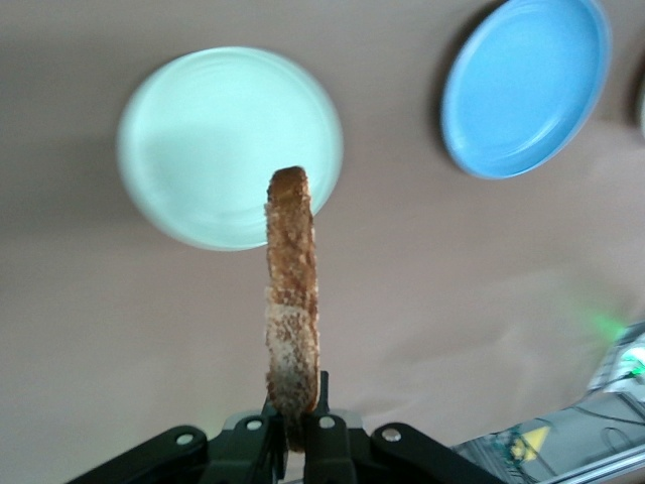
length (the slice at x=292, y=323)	8.9 cm.
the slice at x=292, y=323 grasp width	1.7 cm.
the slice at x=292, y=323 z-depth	12.4 cm.
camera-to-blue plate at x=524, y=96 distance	45.4 cm.
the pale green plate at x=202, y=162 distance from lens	38.6 cm.
